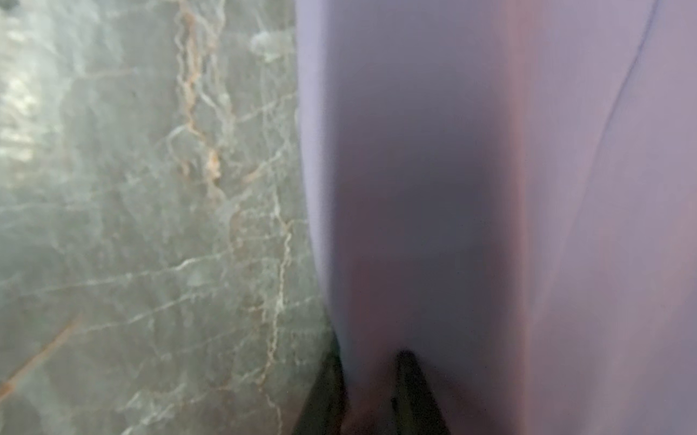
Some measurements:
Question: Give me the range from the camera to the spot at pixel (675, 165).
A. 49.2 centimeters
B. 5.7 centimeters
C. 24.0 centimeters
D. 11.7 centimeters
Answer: D

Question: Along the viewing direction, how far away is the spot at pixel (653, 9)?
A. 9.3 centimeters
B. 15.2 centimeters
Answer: A

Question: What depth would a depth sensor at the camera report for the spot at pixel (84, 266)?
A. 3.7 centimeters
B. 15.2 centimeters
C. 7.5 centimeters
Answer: C

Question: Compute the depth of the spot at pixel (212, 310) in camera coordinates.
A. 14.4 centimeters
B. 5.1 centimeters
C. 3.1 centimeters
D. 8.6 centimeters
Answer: D

